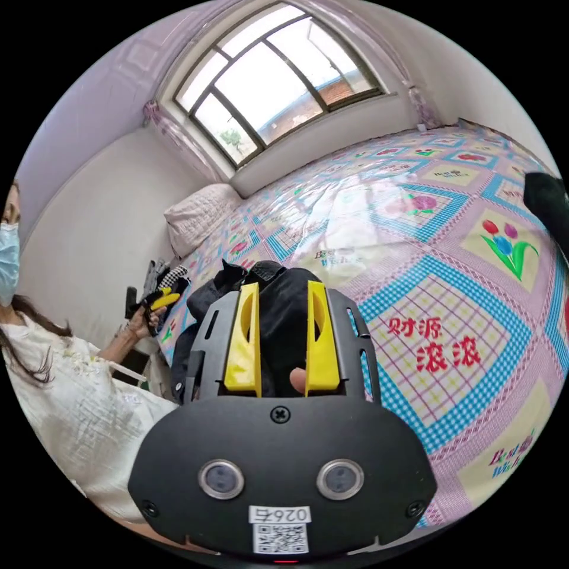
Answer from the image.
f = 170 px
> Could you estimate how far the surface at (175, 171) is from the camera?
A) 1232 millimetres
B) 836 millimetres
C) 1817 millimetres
C) 1817 millimetres
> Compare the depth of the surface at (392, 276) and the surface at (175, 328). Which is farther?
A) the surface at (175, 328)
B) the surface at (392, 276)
A) the surface at (175, 328)
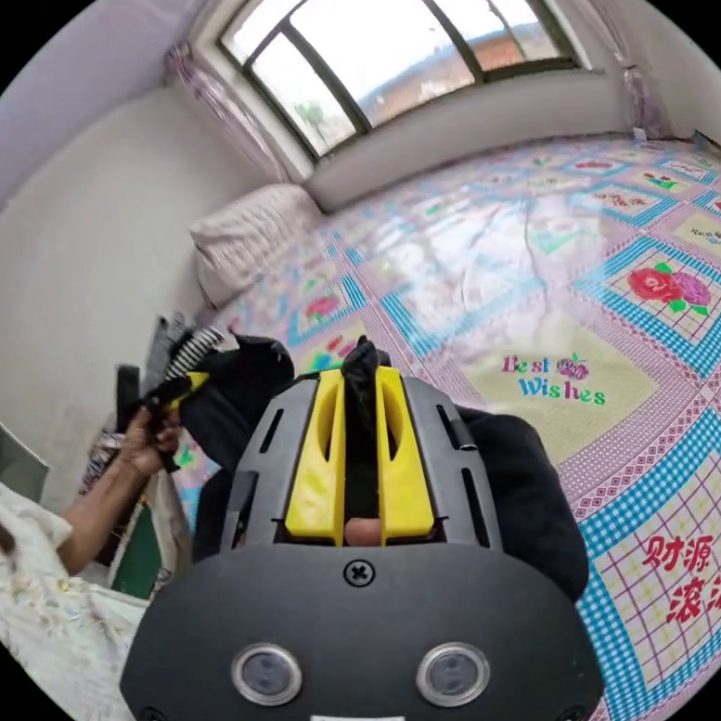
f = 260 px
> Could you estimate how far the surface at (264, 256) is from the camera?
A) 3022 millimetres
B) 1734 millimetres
B) 1734 millimetres
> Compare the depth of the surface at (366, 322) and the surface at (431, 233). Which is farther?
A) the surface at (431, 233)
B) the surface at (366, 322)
A) the surface at (431, 233)
